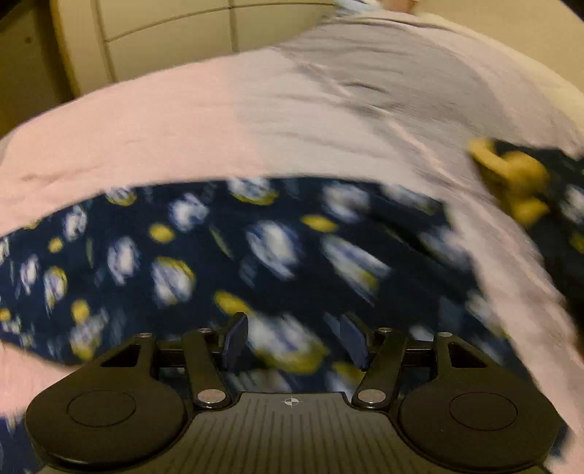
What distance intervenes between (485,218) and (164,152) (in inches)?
18.78

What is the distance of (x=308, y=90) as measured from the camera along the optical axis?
51.2 cm

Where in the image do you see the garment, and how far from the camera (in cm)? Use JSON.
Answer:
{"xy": [226, 251], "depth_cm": 25.4}

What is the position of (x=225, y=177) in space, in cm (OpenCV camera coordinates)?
(-8.8, -9.8, 32.6)

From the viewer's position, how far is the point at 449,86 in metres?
0.448

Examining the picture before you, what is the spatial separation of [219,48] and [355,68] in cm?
120.9

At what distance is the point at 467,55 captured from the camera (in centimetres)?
45.1

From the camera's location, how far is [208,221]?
0.916 ft

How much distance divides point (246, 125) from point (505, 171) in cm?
42.0

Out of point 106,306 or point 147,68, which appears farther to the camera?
point 147,68

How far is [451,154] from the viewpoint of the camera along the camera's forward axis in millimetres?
384

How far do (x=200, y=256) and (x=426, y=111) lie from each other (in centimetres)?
51.1

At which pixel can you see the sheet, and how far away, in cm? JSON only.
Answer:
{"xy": [164, 120], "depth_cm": 43.6}

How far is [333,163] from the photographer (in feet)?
1.134

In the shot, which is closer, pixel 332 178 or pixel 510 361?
pixel 510 361

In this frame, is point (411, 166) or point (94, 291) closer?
point (94, 291)

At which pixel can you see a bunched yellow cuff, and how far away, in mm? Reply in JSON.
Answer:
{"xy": [518, 182], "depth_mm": 289}

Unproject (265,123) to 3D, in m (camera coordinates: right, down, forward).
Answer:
(-0.050, -0.217, 0.413)

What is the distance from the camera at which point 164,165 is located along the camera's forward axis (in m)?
0.346

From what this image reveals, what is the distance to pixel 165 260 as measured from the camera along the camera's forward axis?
0.250 metres
